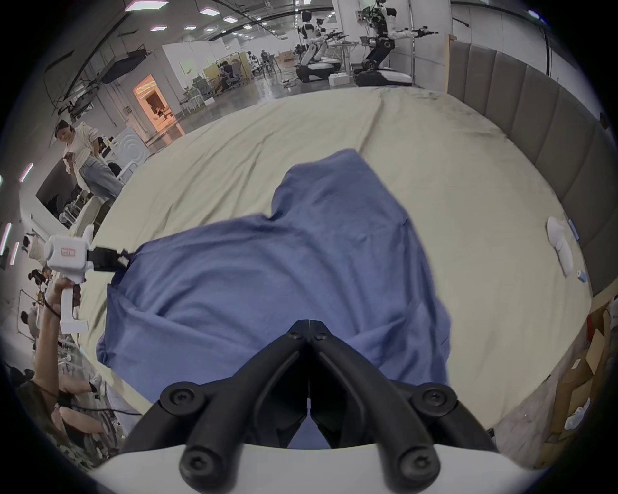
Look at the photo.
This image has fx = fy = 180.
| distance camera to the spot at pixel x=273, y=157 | 15 inches |
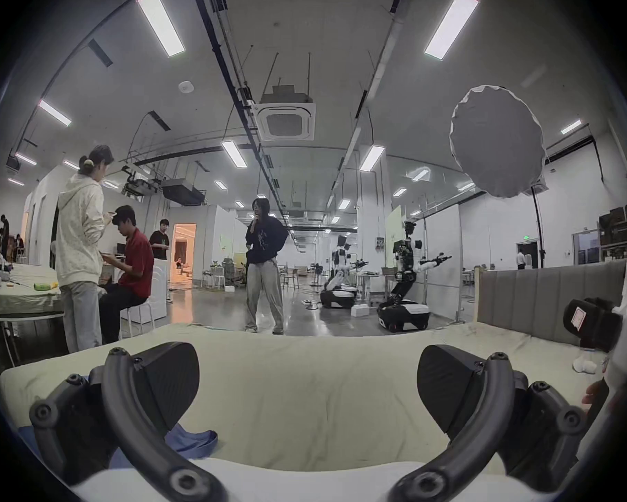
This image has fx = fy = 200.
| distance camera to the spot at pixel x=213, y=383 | 18 inches |
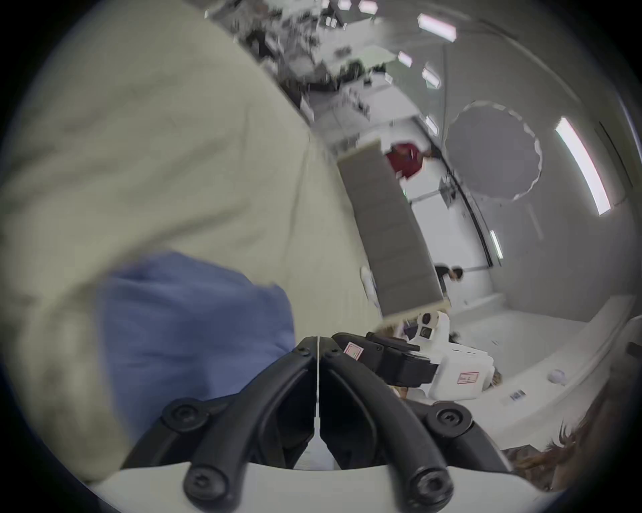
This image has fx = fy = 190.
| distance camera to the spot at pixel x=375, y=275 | 42 inches |
